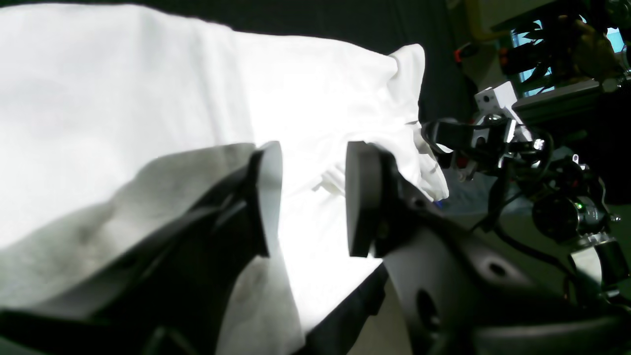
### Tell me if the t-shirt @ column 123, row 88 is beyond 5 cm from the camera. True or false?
True

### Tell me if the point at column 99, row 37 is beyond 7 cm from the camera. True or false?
True

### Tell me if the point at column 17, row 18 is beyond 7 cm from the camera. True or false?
True

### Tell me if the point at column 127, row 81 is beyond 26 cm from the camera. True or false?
False

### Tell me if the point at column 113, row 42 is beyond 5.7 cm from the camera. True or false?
True

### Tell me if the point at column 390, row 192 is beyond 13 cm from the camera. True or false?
False

